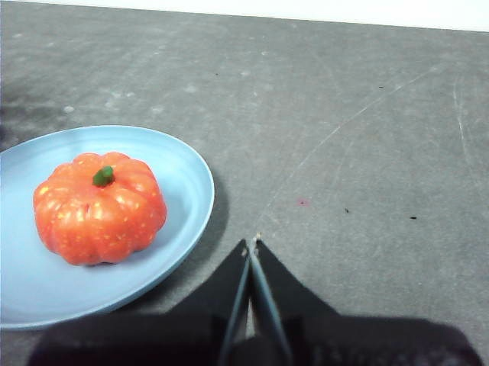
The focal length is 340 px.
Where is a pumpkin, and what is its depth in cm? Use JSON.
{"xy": [99, 208], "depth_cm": 20.4}
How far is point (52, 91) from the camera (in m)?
0.43
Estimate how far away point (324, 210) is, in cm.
28.5
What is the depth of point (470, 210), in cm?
28.8
